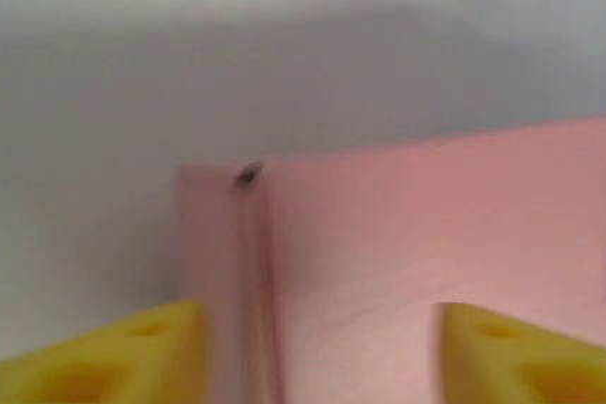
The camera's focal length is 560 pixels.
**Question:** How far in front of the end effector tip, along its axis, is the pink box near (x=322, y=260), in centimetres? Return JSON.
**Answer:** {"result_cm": 1.8}

